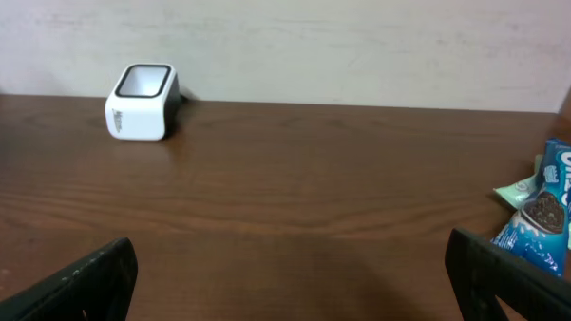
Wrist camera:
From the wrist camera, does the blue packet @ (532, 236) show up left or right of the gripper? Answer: Right
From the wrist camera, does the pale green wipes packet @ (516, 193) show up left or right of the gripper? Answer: Right
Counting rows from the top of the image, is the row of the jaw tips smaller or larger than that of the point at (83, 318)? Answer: Smaller
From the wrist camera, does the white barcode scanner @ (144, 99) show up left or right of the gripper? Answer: Left
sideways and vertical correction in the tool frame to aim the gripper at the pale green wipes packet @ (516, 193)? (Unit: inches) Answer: Right by 10 in, down by 5 in
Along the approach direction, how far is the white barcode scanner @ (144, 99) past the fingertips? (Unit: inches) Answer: 15 in
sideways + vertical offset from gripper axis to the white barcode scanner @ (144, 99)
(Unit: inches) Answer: Left by 8 in, down by 2 in
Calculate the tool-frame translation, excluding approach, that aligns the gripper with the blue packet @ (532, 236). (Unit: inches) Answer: Right by 9 in, down by 5 in
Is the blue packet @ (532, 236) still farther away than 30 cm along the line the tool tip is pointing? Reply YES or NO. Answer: NO
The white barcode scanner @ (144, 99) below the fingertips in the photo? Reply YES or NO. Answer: NO
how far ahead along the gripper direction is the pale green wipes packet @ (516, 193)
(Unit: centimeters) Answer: 22 cm
